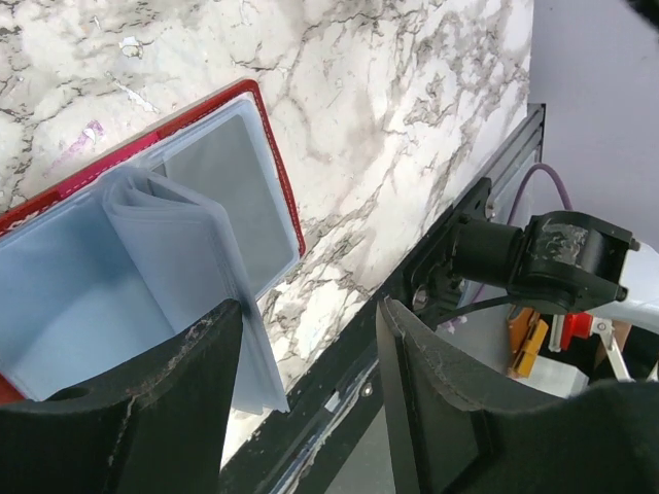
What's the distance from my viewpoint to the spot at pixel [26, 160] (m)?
0.14
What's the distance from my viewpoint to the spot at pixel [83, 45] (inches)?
6
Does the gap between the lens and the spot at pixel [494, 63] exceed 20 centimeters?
yes
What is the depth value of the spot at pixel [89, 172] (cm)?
16
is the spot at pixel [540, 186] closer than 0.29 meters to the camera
no
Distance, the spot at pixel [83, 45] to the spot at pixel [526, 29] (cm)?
53
